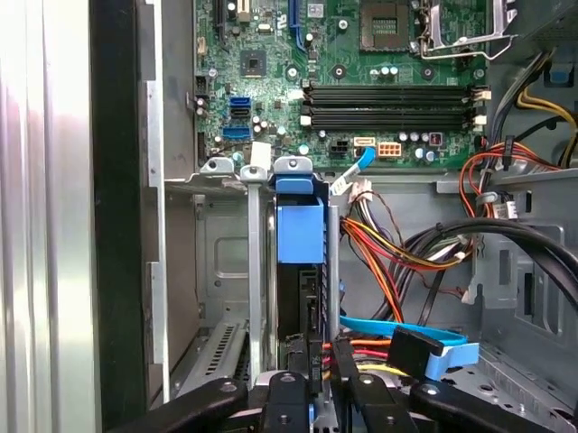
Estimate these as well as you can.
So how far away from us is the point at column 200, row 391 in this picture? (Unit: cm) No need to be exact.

10

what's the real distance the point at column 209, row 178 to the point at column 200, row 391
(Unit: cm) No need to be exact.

10

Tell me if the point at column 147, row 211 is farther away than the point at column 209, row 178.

no

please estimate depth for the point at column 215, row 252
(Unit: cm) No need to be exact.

32

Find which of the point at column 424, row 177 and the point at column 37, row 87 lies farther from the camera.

point at column 424, row 177

